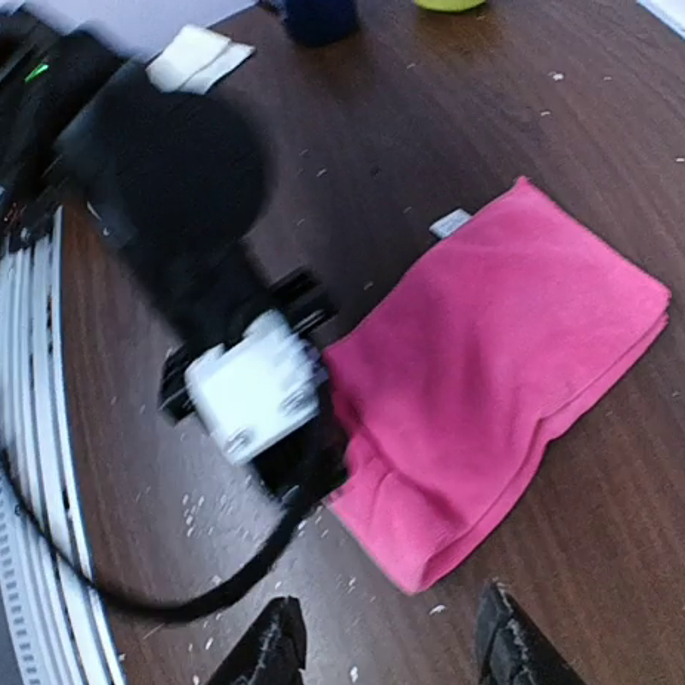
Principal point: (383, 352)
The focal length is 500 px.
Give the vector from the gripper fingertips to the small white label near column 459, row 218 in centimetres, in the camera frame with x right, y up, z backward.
(5.5, 15.4, -27.0)
